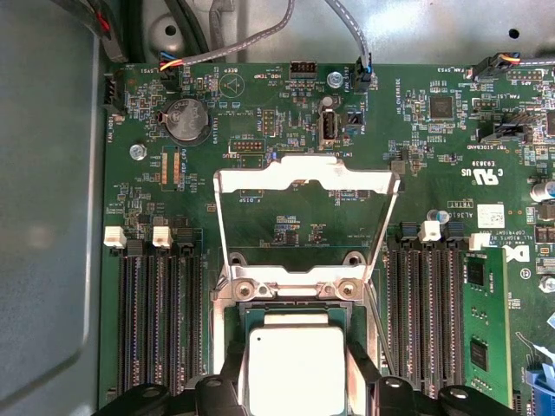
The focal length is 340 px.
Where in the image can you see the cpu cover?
(303,178)

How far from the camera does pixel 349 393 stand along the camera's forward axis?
14.4cm

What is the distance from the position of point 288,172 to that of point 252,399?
99 millimetres

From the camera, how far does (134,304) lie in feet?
0.513

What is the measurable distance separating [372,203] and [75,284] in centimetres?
13.7

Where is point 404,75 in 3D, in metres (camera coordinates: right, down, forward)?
(0.062, -0.067, 0.167)

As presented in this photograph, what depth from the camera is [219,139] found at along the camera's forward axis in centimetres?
16.4

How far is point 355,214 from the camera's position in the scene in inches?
6.42

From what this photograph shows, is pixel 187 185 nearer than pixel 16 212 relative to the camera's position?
No

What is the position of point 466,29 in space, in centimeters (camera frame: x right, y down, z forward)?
(10.2, -9.9, 18.4)

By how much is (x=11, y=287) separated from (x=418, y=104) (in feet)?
0.596

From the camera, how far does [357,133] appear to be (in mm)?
165

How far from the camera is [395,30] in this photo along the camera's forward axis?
0.603 ft

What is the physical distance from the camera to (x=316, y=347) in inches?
5.77

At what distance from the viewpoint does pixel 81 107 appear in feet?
0.486

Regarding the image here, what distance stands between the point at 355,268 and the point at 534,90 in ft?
0.414
